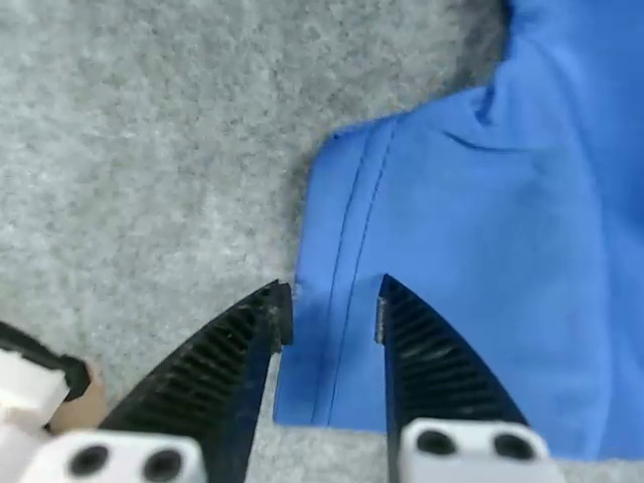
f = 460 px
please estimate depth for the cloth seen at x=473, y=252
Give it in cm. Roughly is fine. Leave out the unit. 14
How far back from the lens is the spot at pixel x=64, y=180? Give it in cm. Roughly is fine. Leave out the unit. 13
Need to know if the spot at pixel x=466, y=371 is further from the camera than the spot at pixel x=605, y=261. no
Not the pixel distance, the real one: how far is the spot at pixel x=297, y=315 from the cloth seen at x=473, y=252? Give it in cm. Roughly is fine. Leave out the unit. 6
